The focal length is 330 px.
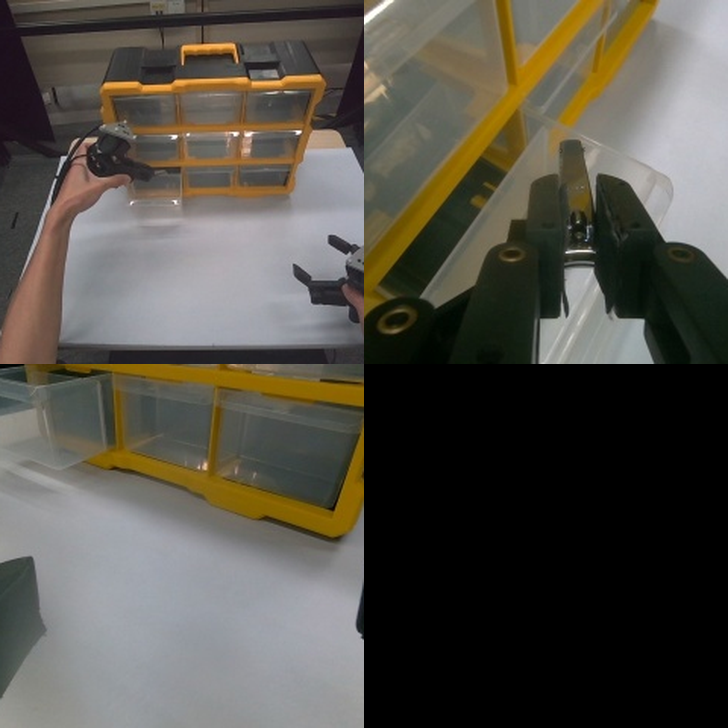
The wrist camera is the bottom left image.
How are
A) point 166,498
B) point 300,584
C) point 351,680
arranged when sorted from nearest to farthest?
point 351,680 < point 300,584 < point 166,498

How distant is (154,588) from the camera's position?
0.739ft

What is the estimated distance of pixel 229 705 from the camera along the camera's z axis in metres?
0.161

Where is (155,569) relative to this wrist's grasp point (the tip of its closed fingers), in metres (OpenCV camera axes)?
(-0.024, 0.011, 0.130)

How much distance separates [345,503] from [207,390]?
146 millimetres

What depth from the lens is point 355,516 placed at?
0.265m

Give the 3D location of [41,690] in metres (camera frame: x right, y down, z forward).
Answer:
(-0.070, 0.073, 0.162)

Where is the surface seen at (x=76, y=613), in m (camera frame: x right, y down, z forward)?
(-0.066, 0.042, 0.204)

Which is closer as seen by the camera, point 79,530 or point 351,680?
point 351,680

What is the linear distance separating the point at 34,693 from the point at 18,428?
270 millimetres

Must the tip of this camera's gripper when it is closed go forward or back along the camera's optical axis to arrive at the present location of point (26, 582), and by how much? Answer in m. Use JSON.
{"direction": "back", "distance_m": 0.035}

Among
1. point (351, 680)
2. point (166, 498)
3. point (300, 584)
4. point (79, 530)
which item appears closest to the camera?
point (351, 680)

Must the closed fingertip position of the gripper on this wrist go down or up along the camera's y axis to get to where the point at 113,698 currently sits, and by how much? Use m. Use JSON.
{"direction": "down", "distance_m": 0.069}

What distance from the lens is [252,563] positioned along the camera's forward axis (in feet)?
0.830

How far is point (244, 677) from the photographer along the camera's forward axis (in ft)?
0.571

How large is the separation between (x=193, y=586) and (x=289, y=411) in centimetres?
14.9

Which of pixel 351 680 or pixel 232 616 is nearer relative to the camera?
pixel 351 680

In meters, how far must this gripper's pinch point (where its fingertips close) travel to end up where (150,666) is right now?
0.089

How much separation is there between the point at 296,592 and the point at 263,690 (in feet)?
0.271

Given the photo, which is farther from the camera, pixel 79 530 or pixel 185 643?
pixel 79 530

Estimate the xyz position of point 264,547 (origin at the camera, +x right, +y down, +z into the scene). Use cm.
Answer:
(6.7, 0.2, 27.0)

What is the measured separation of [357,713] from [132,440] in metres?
0.315

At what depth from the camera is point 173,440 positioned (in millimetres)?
335

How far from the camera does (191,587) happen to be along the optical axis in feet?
0.748

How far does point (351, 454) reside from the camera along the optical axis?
246 millimetres

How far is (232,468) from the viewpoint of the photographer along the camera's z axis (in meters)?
0.311

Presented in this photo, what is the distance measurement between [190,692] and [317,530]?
177 mm
